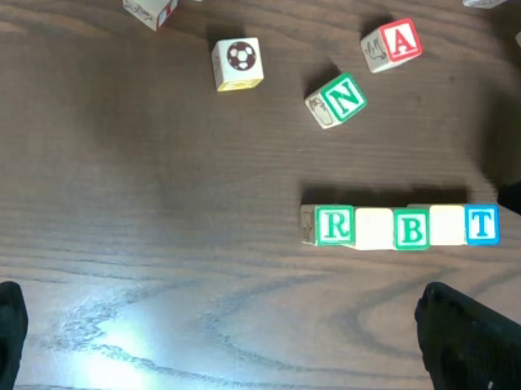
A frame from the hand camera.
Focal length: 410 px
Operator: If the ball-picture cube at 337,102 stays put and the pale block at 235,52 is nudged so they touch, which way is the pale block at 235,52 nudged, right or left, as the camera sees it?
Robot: right
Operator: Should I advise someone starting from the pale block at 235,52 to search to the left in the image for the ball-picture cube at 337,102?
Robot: no
